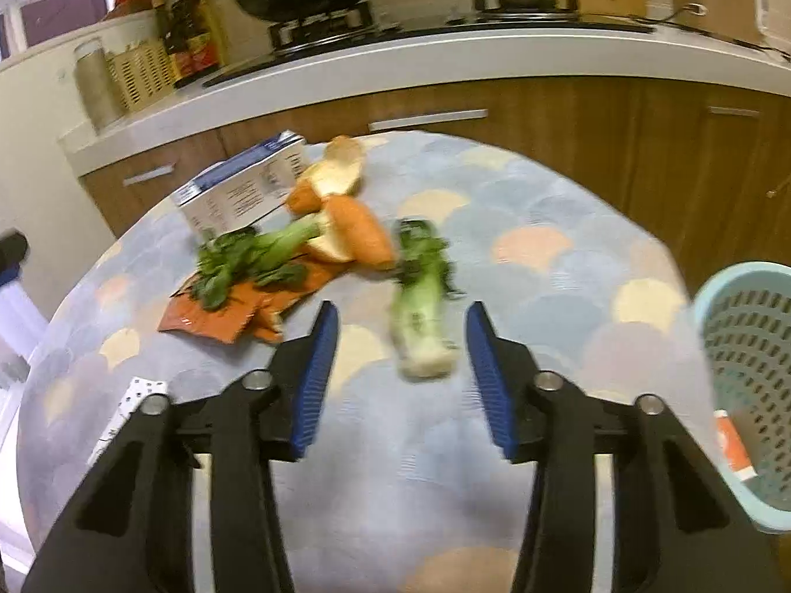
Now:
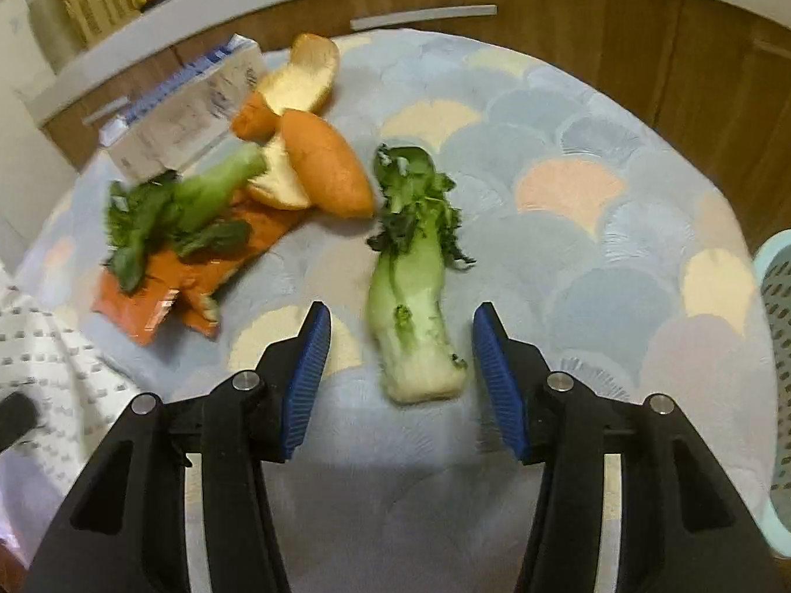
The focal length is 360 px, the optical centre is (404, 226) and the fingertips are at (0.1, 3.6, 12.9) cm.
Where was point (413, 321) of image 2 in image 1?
[422, 320]
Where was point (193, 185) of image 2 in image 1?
[270, 238]
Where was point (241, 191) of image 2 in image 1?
[302, 247]
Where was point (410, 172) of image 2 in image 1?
[421, 236]
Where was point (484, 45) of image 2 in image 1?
[475, 144]
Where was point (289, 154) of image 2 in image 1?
[336, 225]
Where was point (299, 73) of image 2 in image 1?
[334, 166]
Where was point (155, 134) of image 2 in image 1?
[220, 201]
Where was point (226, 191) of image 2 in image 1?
[293, 245]
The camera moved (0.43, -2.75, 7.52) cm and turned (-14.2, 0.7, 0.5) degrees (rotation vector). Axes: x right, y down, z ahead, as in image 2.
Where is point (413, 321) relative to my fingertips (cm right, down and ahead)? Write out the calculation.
In image 1: (422, 320)
Lens distortion: small
Corrected for the turn = (422, 320) rotated by (14.2, -0.7, -0.5) degrees = (417, 229)
Disparity in y = 229 - 321 = -92 px
Pixels from centre = 229 - 226 = 3 px
Depth = (focal length * move down - pixels from centre * move ahead) / disparity = (360 * (-2.75) - 3 * 7.52) / (-92) = (-990 - 22.56) / (-92) = -1012.56 / (-92) = 11.0 cm
Right of the camera = (x - centre x) * depth / focal length = (413 - 404) * 11.0 / 360 = 0.3 cm
Down from the camera = (y - centre y) * depth / focal length = (321 - 226) * 11.0 / 360 = 2.9 cm
From the fingertips = (right, down, depth) - fingertips = (0.3, 2.9, 11.0) - (0.1, 3.6, 12.9) = (0.2, -0.7, -1.9) cm
Between the fingers? maybe
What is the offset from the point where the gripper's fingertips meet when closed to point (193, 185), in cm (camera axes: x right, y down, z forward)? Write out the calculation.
In image 1: (270, 238)
Lens distortion: too large to triangulate
Estimated depth ≈ 14.1 cm
Right of the camera ≈ -9.5 cm
Down from the camera ≈ -1.9 cm
From the fingertips = (right, down, depth) - fingertips = (-9.5, -1.9, 14.1) - (0.1, 3.6, 12.9) = (-9.6, -5.5, 1.2) cm
Between the fingers? no
